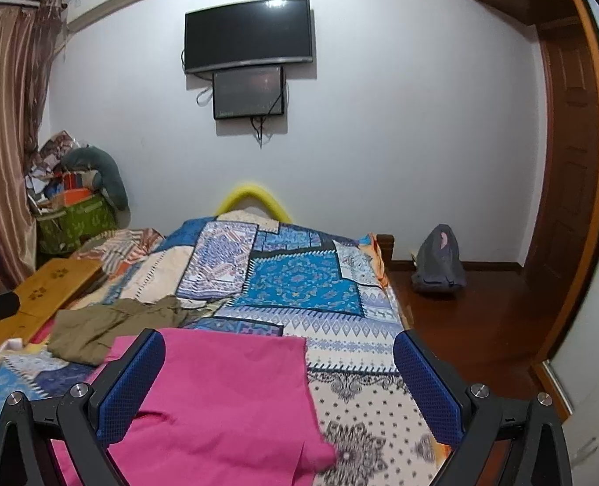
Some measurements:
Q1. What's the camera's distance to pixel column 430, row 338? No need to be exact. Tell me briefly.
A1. 1.2 metres, roughly.

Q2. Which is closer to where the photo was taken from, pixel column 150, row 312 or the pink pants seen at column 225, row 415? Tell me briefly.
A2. The pink pants seen at column 225, row 415, it seems.

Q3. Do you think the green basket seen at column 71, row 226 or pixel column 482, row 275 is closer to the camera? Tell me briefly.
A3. The green basket seen at column 71, row 226 is the nearer one.

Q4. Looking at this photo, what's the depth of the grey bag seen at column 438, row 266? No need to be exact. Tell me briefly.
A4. The depth is 1.4 metres.

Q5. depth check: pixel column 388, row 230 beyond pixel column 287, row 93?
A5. Yes

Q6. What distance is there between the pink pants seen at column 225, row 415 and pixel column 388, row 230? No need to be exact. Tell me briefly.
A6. My estimate is 1.6 metres.

